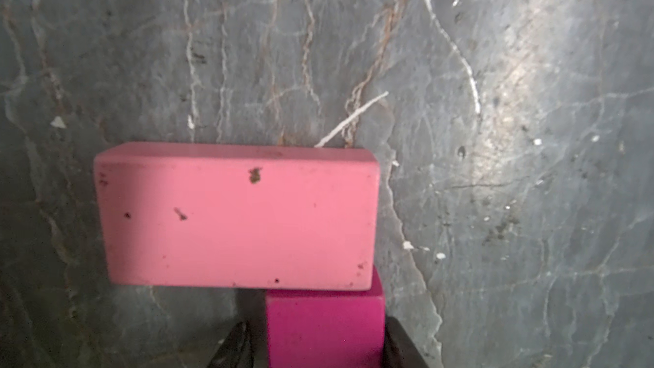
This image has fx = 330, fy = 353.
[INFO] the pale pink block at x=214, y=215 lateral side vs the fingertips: left
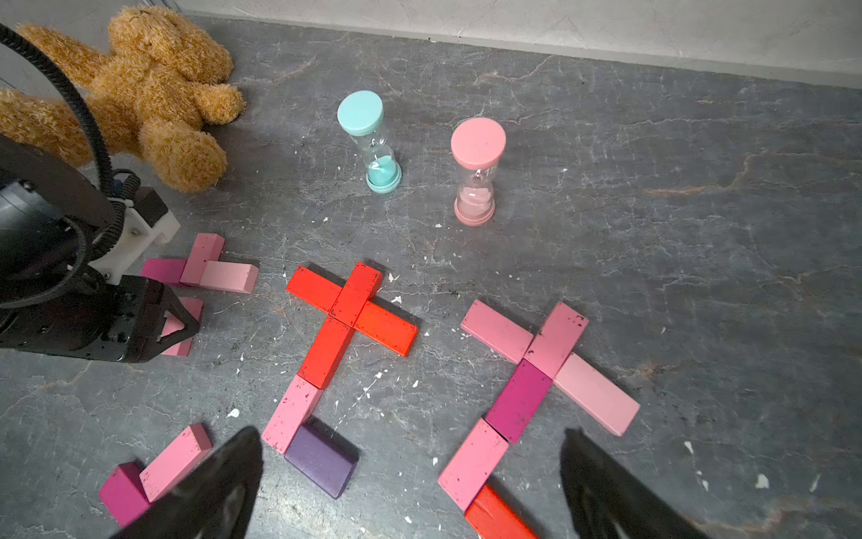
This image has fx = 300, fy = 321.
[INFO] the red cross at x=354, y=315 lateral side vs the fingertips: left
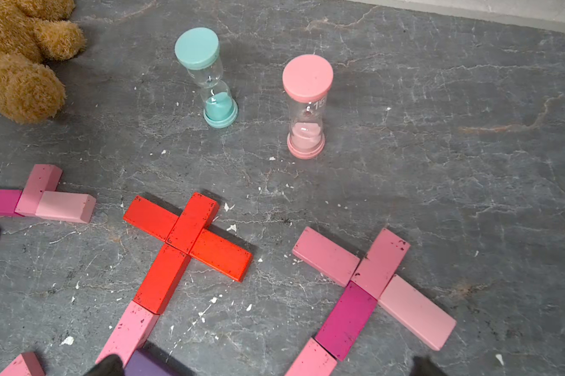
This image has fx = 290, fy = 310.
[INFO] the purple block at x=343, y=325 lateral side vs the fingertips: right
